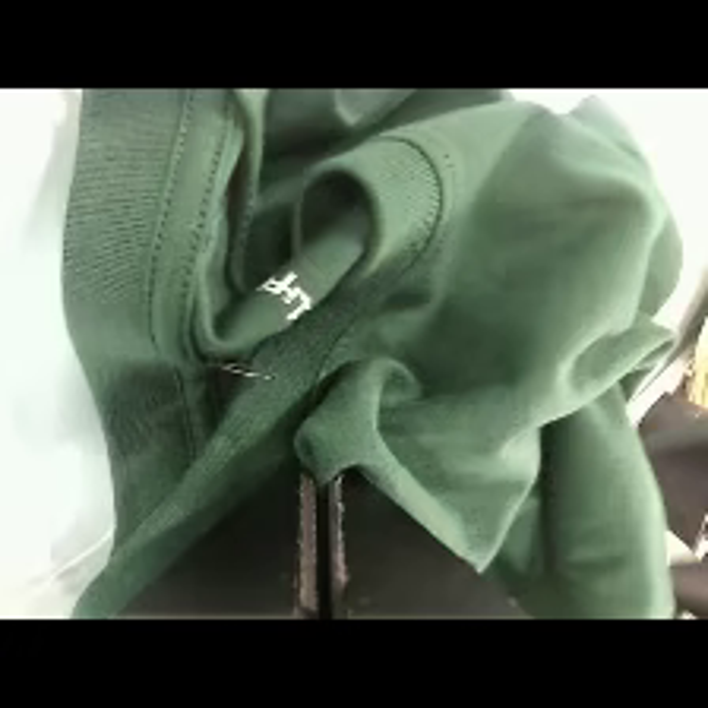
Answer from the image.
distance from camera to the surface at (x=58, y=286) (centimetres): 16
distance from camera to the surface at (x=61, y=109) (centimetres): 15
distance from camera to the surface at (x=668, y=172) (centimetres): 41
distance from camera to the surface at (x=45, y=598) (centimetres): 19
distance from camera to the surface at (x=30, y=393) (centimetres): 17
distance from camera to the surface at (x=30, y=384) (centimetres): 17
